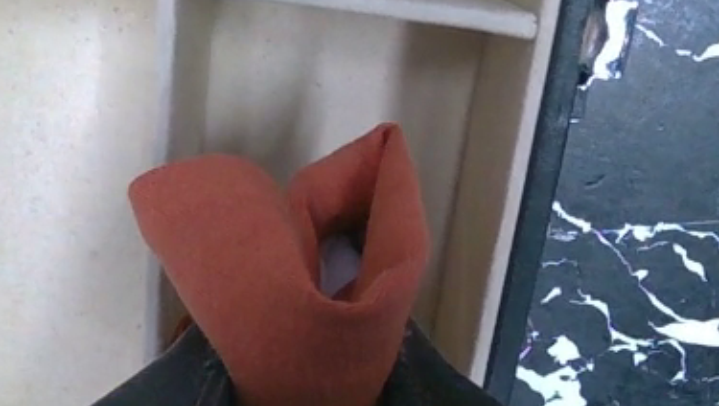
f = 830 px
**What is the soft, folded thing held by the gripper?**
a piece of fabric

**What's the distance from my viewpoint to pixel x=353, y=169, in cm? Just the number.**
13.1

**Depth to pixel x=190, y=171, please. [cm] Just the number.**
12.6

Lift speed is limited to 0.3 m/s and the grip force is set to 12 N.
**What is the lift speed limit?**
0.3 m/s

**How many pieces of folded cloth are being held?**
one

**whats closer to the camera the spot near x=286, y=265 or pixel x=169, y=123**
spot near x=286, y=265

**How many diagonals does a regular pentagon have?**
A regular pentagon has five diagonals.

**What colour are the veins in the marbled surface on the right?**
white

